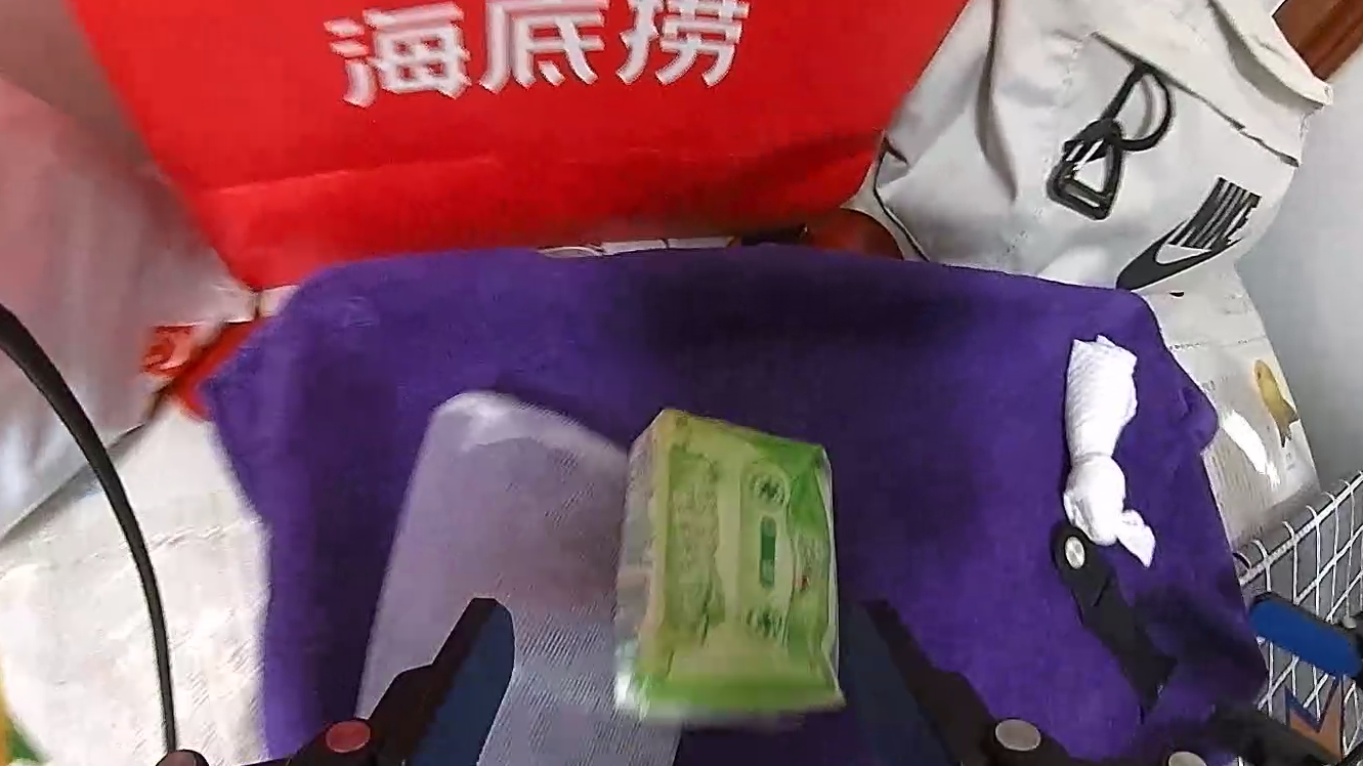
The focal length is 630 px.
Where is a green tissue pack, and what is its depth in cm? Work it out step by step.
Pixel: (734, 568)
Edge pixels: (731, 424), (731, 723)
Span in the image = 723 − 424 = 299 px
True span ≈ 7.4 cm
Depth = focal length × true span ÷ span in the image = 630 × 7.4 ÷ 299 = 15.6 cm
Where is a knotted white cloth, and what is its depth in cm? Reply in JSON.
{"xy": [1103, 435], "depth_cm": 21.0}
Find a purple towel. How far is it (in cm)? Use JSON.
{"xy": [898, 405], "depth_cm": 20.8}
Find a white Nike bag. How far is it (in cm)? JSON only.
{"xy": [1134, 87], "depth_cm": 15.2}
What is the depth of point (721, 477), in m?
0.153
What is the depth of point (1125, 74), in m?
0.149
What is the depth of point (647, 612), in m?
0.140
